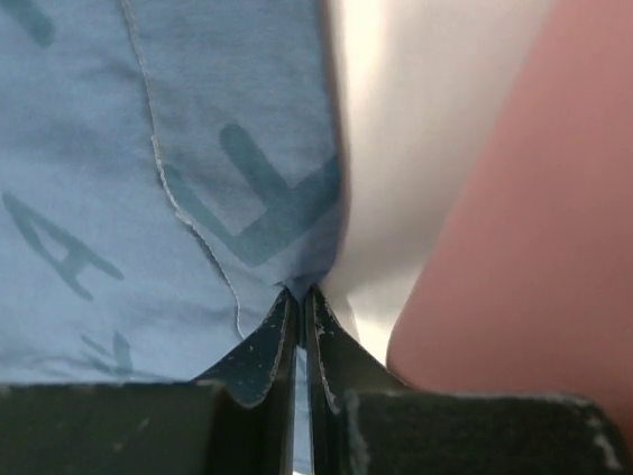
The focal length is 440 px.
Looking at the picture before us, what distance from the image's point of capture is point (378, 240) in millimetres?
119

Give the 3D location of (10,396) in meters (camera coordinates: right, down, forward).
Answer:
(-0.024, 0.012, 0.033)

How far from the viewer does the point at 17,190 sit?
16.4 cm

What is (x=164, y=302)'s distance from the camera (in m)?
0.173

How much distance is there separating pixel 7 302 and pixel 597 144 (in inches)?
10.07

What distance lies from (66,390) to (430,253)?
0.095 metres

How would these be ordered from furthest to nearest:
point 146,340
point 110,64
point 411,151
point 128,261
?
point 146,340 > point 128,261 > point 110,64 > point 411,151

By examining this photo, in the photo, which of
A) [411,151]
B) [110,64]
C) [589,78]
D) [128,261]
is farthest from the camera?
[128,261]

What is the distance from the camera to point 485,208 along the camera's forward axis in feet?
0.332

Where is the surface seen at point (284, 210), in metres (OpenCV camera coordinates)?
(-0.009, -0.008, 0.125)

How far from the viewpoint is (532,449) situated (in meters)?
0.031

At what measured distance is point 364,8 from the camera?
0.087m

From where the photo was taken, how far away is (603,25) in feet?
0.243

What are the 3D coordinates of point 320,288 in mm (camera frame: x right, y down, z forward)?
(1, 16, 139)

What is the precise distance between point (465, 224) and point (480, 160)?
1.7cm

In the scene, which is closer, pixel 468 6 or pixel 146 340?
pixel 468 6

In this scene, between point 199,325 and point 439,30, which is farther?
point 199,325

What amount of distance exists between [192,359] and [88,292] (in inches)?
2.15

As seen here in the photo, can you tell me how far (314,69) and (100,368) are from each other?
0.656ft

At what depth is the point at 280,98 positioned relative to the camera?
0.107 metres

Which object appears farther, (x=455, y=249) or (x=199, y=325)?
(x=199, y=325)

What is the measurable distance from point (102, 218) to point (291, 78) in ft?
0.304

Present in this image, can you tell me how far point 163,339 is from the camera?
0.621 feet
